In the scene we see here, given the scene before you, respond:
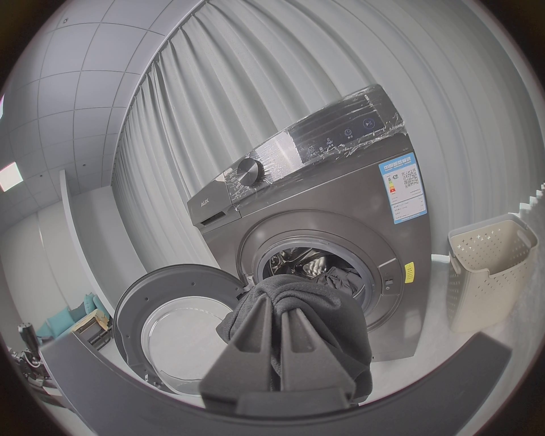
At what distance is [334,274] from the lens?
1.769 ft

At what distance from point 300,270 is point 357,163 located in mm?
628

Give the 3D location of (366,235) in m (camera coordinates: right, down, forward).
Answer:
(0.181, 0.034, 0.257)

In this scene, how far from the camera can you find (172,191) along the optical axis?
4.150 feet

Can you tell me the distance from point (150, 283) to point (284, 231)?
0.36 metres

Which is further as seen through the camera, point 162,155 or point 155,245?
point 155,245

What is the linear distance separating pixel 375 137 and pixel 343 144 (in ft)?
0.17

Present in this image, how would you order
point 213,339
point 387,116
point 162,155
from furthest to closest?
point 162,155 > point 213,339 > point 387,116

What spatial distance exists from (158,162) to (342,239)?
174.7 centimetres

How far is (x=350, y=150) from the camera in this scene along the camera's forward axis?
0.684 ft

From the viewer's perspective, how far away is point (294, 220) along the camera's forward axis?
315 millimetres

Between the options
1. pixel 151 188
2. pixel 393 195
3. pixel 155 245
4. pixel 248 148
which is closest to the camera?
pixel 393 195

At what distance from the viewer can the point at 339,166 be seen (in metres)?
0.23

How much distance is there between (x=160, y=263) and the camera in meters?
2.03

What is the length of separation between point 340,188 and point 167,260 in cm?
241.9

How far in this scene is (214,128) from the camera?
0.94 m

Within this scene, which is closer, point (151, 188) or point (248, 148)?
point (248, 148)

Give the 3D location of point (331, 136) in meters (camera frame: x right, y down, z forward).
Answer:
(0.098, -0.136, 0.217)

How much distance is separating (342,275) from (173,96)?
181.8 centimetres

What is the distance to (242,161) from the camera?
0.983ft

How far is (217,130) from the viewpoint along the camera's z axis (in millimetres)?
947

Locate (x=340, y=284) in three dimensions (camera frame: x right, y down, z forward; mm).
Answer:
(251, 249, 491)

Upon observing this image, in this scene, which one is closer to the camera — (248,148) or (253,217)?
(253,217)
